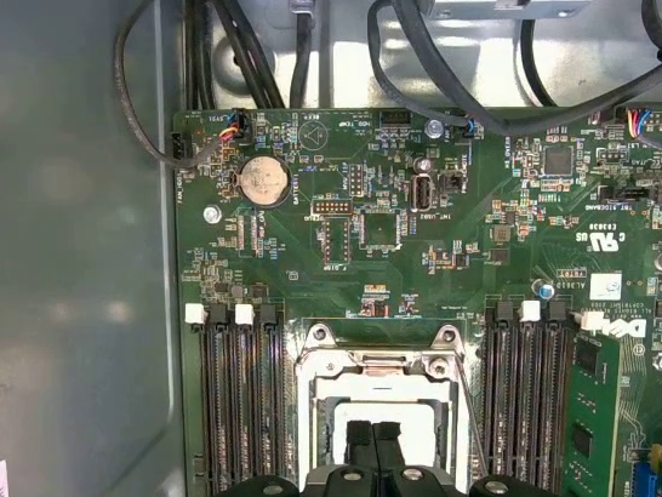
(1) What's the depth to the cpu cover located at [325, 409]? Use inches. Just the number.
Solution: 8.3
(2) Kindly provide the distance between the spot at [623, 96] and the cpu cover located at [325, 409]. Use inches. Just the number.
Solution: 6.9
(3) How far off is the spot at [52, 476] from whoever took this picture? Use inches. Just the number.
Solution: 5.2
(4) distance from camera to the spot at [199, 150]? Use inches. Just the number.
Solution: 8.2
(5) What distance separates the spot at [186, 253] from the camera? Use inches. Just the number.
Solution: 8.4
